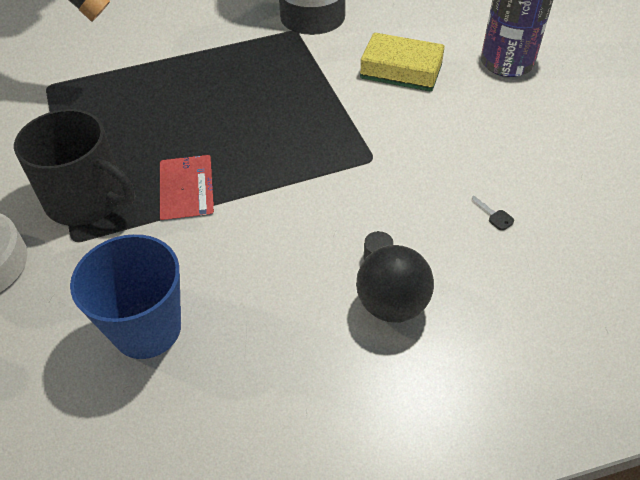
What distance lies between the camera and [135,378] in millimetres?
550

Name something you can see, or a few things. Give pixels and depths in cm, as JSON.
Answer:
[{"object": "mug", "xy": [77, 180], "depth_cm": 61.3}, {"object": "sponge", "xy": [402, 61], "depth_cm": 77.3}]

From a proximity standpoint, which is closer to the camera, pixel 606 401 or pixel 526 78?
pixel 606 401

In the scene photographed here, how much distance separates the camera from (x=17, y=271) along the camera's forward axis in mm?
611

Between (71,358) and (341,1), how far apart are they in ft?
1.81

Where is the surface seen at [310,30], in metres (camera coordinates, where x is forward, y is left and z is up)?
(0.856, 0.012, 0.273)

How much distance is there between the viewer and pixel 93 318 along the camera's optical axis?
495 mm

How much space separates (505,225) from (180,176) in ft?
1.11

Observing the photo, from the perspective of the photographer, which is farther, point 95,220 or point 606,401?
point 95,220

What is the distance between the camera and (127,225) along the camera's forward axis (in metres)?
0.66

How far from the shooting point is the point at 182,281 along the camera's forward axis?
0.61 m

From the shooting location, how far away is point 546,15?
2.423 ft

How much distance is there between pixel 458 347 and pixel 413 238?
0.408 feet

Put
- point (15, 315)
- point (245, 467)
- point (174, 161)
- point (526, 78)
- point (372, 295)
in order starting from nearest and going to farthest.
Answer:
point (245, 467) < point (372, 295) < point (15, 315) < point (174, 161) < point (526, 78)

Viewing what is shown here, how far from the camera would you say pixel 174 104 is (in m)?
0.77

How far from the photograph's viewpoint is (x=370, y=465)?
50.1 centimetres

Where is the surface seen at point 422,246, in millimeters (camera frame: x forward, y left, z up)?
(635, -99, -6)

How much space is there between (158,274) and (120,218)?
0.400ft
